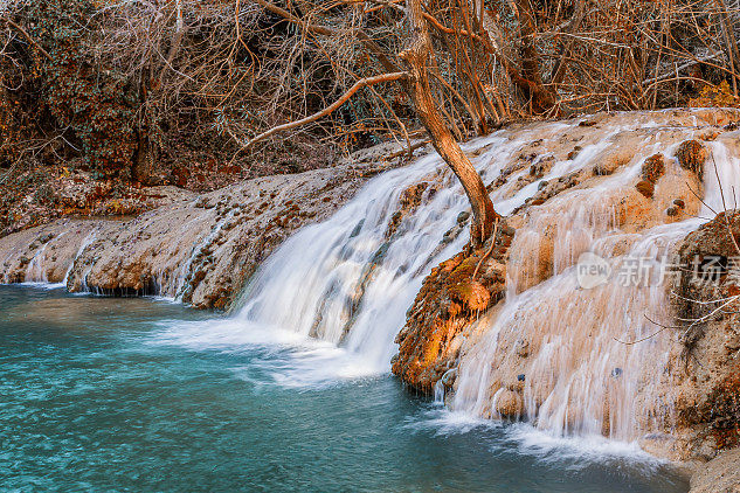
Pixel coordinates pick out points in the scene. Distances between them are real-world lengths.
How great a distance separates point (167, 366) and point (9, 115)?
45.5 ft

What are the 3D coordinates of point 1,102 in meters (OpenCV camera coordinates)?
(-9.55, -3.74, 17.88)

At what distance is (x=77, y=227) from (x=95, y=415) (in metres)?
11.6

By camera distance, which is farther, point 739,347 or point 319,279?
point 319,279

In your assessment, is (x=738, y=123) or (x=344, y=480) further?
(x=738, y=123)

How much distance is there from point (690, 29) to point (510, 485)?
48.3 ft

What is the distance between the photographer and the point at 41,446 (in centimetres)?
504

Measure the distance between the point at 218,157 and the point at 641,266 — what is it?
17.1m

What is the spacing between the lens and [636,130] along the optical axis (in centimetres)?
833

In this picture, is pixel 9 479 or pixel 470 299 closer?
pixel 9 479

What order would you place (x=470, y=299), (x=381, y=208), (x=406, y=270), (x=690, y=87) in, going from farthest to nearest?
(x=690, y=87) → (x=381, y=208) → (x=406, y=270) → (x=470, y=299)

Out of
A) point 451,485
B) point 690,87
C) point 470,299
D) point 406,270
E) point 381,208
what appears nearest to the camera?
point 451,485

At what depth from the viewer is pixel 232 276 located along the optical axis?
11203mm

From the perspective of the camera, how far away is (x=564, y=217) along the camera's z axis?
646 cm

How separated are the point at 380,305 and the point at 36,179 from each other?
1388 cm

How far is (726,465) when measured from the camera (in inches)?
147

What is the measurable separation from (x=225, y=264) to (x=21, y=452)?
21.8ft

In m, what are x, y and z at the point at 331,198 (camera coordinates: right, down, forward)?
(-0.65, -0.82, 11.68)

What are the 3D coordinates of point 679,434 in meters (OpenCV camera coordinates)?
(2.03, 1.23, 4.46)

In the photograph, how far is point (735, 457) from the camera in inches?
149

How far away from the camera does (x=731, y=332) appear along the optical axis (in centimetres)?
458

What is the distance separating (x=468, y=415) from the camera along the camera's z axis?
5.48m

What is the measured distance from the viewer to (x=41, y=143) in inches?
735
